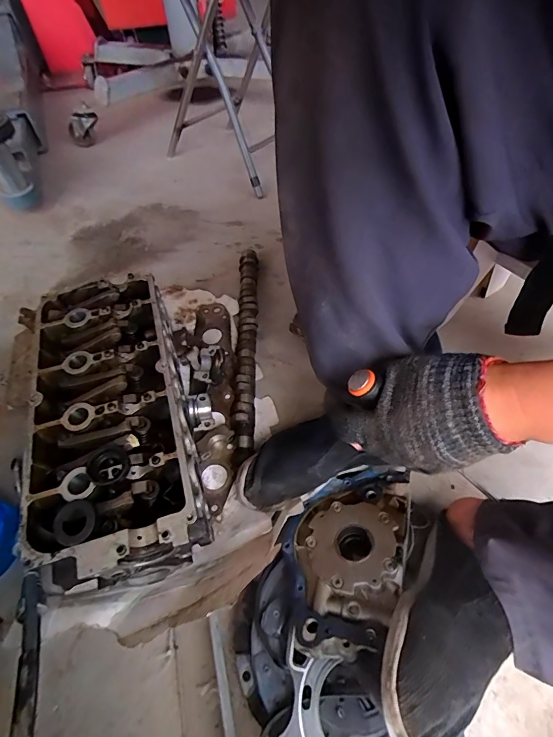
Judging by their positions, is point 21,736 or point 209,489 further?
point 209,489

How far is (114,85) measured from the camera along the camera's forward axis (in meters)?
1.091

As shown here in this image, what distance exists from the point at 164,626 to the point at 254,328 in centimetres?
42.7

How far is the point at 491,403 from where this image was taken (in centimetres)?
25.8

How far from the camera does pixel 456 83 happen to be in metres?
0.186

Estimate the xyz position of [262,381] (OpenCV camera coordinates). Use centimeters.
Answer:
(-2.2, 2.0, 60.6)

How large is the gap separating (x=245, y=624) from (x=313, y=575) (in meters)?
0.091

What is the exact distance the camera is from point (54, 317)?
1.854ft

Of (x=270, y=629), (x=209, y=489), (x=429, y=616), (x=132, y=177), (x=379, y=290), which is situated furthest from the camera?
(x=132, y=177)

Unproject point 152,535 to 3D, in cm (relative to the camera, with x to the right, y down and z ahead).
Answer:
(-12.3, 16.7, 38.2)

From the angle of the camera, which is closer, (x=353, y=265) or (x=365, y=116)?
(x=365, y=116)

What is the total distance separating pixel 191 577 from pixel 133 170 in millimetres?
1117

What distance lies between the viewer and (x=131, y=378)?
51.3 centimetres

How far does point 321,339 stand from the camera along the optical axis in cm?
33.7

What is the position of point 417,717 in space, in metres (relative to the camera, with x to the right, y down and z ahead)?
(0.102, 0.255, 0.279)

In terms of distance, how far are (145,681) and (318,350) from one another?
388mm

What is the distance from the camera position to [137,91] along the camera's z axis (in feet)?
3.713

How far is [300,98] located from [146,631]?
0.476m

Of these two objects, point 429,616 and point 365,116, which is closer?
point 365,116

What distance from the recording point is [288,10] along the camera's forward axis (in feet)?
0.604

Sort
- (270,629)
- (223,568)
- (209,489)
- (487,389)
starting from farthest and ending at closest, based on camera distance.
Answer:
(209,489) > (223,568) > (270,629) > (487,389)

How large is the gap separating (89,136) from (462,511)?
4.202 feet

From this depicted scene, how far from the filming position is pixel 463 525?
41.3 cm
